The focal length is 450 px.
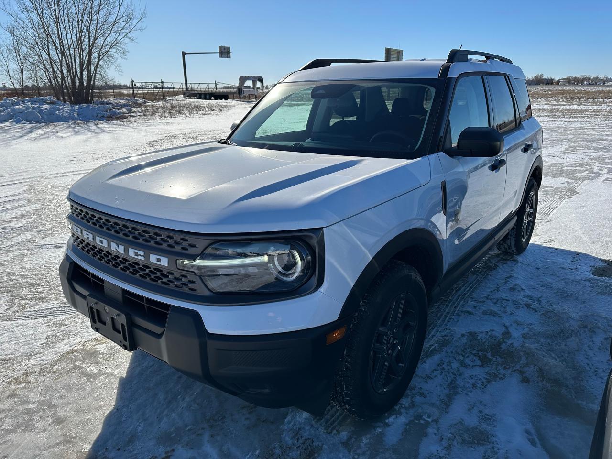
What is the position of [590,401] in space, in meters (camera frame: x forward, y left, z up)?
(2.57, -1.64, -0.99)

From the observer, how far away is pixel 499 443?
2.27 metres

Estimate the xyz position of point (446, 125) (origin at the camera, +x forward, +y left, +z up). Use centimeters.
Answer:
(281, -88, 65)

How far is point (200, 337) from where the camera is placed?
5.91 ft

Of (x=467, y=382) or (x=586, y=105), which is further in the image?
(x=586, y=105)

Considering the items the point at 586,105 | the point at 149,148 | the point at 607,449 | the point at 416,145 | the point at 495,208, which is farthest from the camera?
the point at 586,105

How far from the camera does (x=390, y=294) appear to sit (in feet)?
7.21

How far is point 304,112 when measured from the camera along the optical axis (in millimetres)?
3783

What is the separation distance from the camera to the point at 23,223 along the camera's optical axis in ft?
17.9

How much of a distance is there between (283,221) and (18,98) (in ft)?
77.7

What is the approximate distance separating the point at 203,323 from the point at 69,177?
7.15 metres

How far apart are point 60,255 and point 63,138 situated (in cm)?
975

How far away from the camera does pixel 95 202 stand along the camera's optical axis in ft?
7.28

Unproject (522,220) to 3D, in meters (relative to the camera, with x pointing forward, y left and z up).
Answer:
(4.53, -2.19, 0.09)

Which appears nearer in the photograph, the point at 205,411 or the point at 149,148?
the point at 205,411

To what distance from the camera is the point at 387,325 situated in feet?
7.56

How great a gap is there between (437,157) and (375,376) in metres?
1.30

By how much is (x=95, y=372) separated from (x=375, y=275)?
6.45 ft

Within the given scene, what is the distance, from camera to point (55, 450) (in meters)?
2.27

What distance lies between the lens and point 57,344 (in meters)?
3.11

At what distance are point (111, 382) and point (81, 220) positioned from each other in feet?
3.46

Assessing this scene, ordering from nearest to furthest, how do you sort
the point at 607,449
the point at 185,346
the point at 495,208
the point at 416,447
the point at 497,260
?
the point at 607,449, the point at 185,346, the point at 416,447, the point at 495,208, the point at 497,260

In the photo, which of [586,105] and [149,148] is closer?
[149,148]
